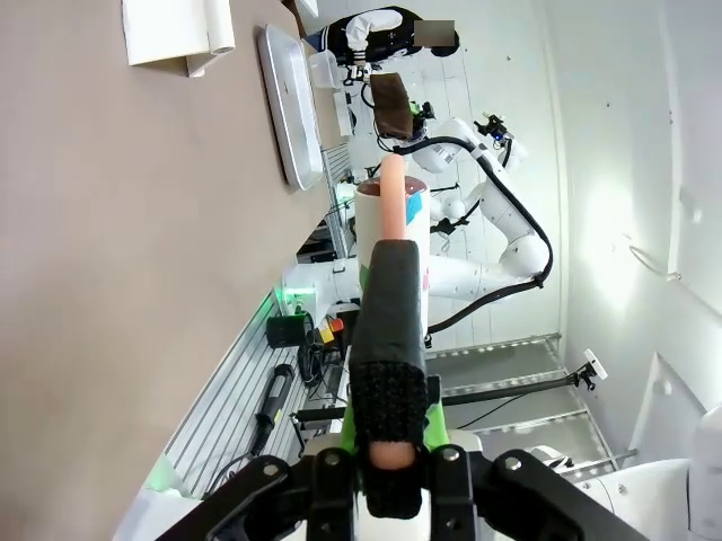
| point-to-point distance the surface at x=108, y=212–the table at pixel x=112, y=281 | 0.06 metres. |
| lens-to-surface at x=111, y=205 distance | 0.29 metres. |
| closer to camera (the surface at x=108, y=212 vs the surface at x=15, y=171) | The surface at x=15, y=171. |
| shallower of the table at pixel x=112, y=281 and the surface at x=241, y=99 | The table at pixel x=112, y=281. |
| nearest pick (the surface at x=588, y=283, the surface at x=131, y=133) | The surface at x=131, y=133. |
